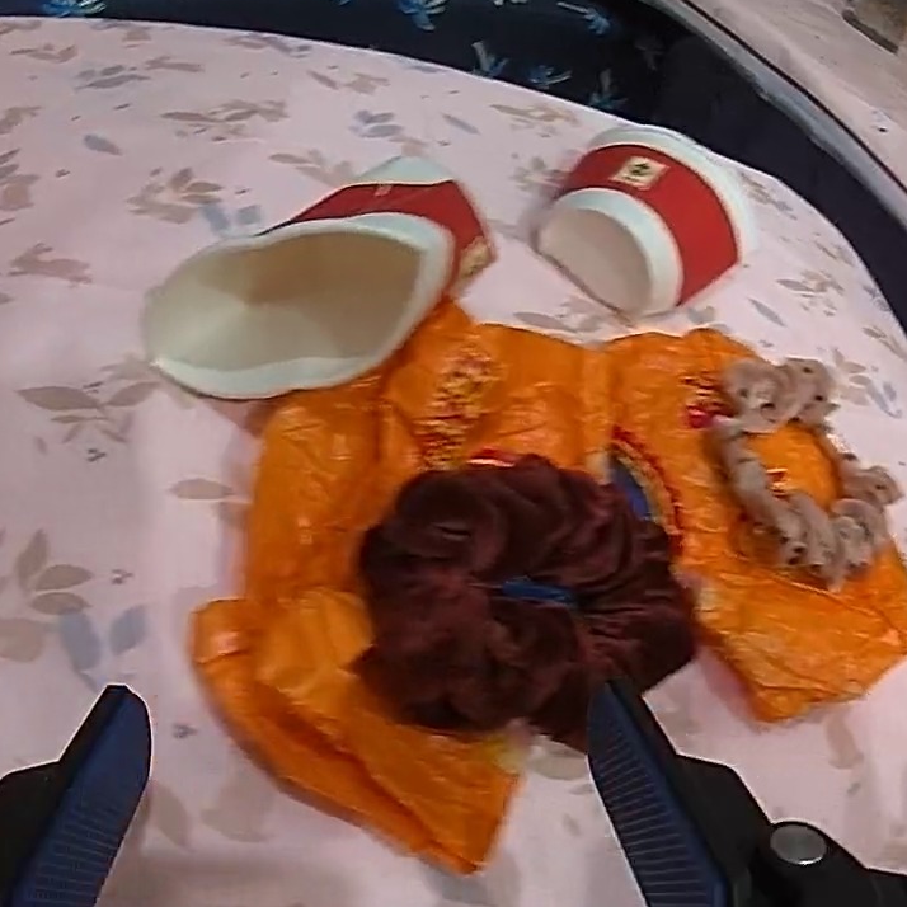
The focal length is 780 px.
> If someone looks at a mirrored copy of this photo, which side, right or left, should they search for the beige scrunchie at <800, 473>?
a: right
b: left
b: left
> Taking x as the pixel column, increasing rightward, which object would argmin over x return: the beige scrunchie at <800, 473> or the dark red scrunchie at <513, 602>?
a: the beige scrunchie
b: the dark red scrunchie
b: the dark red scrunchie
